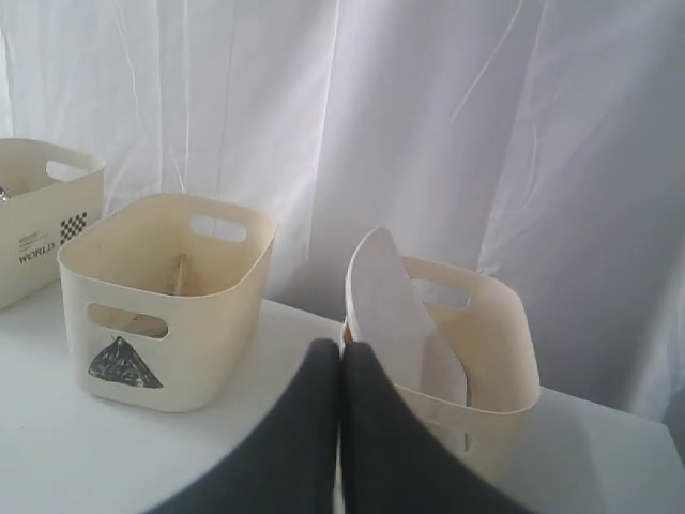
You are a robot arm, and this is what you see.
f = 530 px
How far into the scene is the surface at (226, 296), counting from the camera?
Measured from the camera, the surface at (226, 296) is 50.8 centimetres away.
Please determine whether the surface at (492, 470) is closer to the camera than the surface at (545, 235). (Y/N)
Y
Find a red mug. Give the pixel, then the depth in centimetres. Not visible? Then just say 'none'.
none
